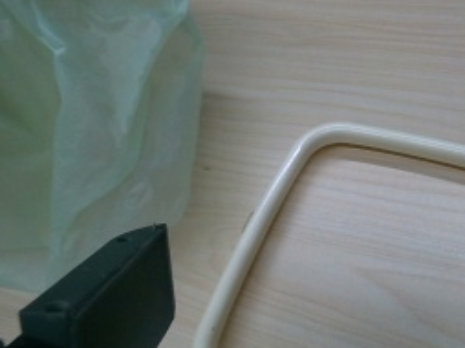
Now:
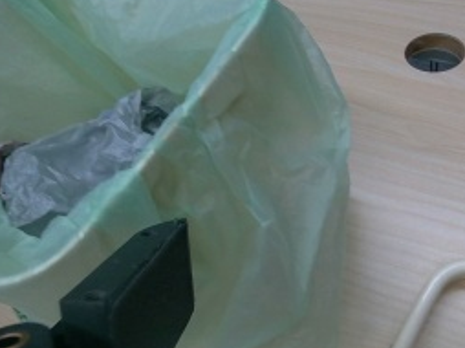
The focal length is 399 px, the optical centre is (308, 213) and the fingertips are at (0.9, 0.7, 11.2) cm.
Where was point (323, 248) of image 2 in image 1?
[155, 102]
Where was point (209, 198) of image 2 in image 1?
out of view
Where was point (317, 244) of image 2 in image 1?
[141, 92]
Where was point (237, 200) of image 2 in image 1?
[28, 32]
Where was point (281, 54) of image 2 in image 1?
out of view
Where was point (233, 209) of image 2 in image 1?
[28, 46]
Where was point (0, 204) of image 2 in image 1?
out of view
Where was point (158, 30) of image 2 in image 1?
out of view
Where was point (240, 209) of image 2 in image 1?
[35, 43]
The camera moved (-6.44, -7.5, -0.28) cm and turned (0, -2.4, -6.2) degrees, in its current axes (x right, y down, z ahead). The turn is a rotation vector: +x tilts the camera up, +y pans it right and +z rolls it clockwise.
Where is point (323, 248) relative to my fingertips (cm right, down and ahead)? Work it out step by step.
Match in image 1: (155, 102)
Lens distortion: small
With the camera's turn undone = (155, 102) rotated by (0, 2.4, 6.2) degrees = (186, 89)
Shift in y = 89 - 248 = -159 px
Pixels from centre = 89 - 213 = -124 px
Depth = (focal length * move down - pixels from centre * move ahead) / shift = (399 * (-7.5) - (-124) * (-0.28)) / (-159) = (-2992.5 - 34.72) / (-159) = -3027.22 / (-159) = 19.0 cm
Right of the camera = (x - centre x) * depth / focal length = (323 - 308) * 19.0 / 399 = 0.7 cm
Down from the camera = (y - centre y) * depth / focal length = (248 - 213) * 19.0 / 399 = 1.7 cm
From the fingertips = (right, down, depth) - fingertips = (0.7, 1.7, 19.0) - (0.9, 0.7, 11.2) = (-0.2, 1.0, 7.8) cm
Between the fingers? no
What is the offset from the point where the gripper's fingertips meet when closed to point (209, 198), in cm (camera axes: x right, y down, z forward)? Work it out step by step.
Match in image 1: out of view, so can't triangulate
Estimated depth: about 15.2 cm
Right of the camera = (x - centre x) * depth / focal length = (209 - 308) * 15.2 / 399 = -3.8 cm
Down from the camera = (y - centre y) * depth / focal length = (198 - 213) * 15.2 / 399 = -0.6 cm
From the fingertips = (right, down, depth) - fingertips = (-3.8, -0.6, 15.2) - (0.9, 0.7, 11.2) = (-4.7, -1.3, 4.0) cm
Between the fingers? no
